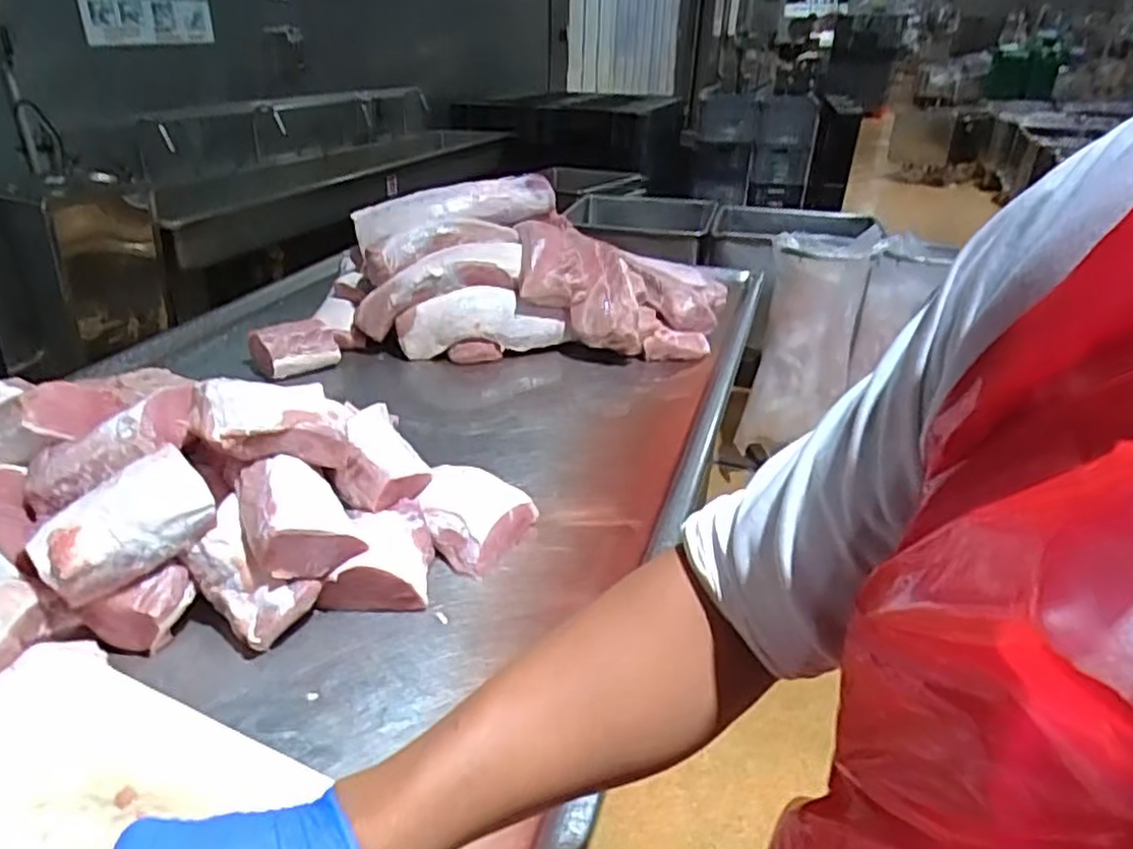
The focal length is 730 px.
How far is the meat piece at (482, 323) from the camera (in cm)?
146.4
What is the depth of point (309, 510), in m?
0.775
